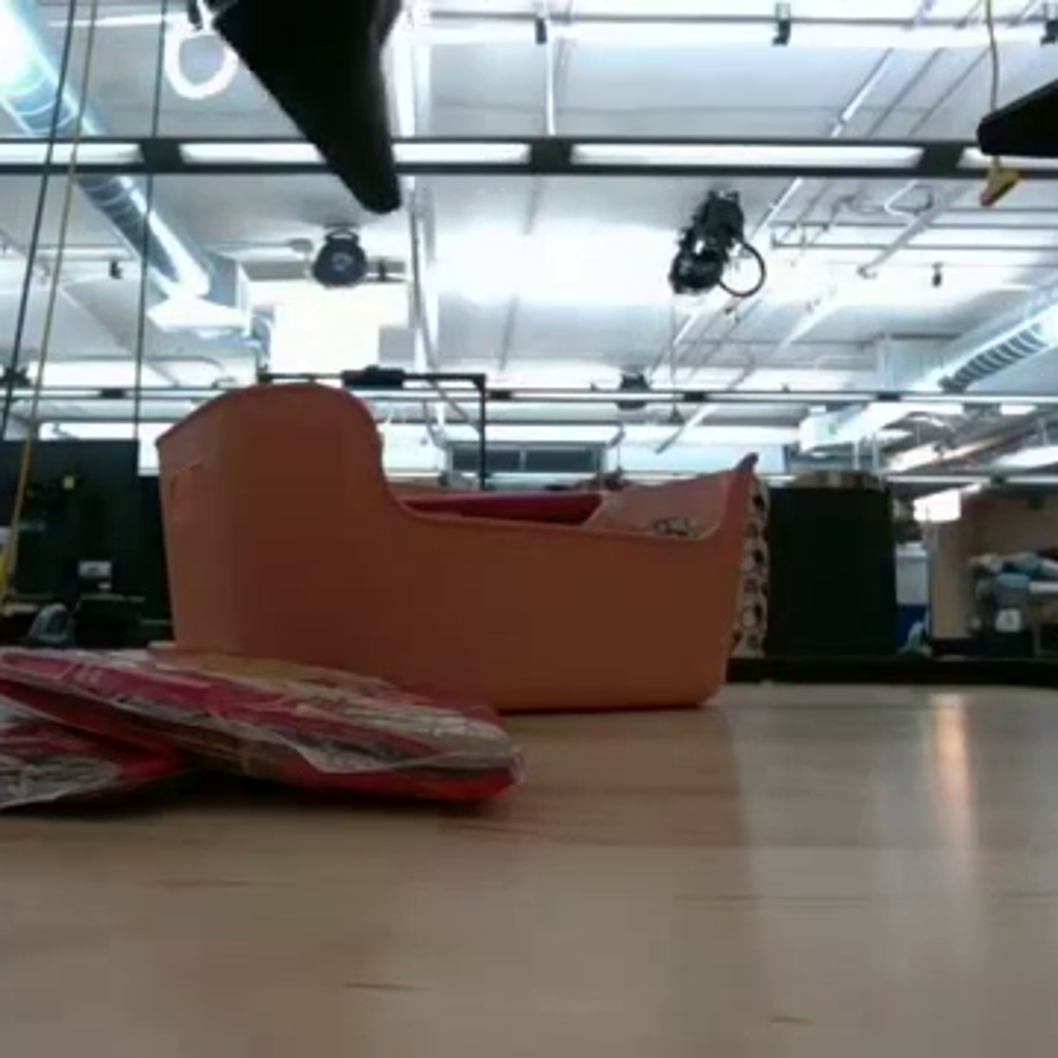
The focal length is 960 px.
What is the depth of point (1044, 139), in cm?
32.8
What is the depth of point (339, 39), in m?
0.306
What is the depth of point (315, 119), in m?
0.314
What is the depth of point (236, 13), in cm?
28.4
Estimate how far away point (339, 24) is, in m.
0.305
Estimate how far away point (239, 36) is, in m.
0.294
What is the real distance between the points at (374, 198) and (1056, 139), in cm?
23.3
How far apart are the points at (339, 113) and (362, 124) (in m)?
0.008
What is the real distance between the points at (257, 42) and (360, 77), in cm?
3.4
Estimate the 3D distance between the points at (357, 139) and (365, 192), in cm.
1.8
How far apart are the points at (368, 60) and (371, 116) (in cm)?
1.7
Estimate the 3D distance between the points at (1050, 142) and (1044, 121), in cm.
0.7
